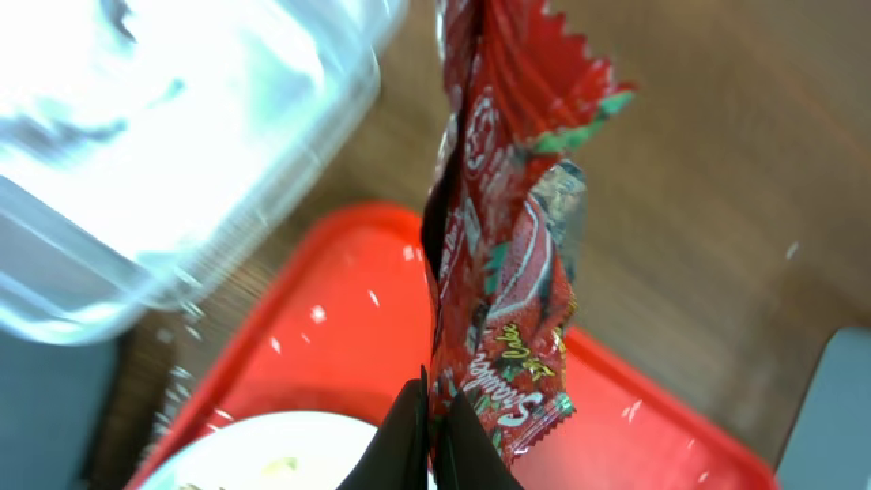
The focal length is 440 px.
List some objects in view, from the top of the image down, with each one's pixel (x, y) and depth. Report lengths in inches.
- clear plastic container: [134, 178], 9.0 in
- red tray: [346, 323], 10.1 in
- white plate: [325, 448], 9.5 in

